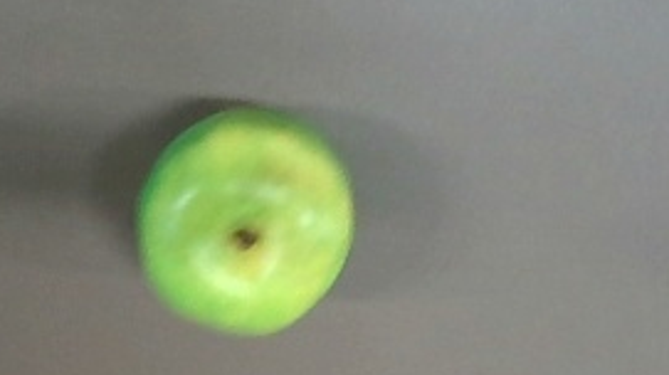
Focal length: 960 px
I need the width of the apple. Answer in metres. Reply in plain English.
The real width of the apple is roughly 0.077 metres.
What's the camera depth reading for the apple? Answer in metres. Reply in plain English.
In this image, the depth of the apple is roughly 0.329 metres.
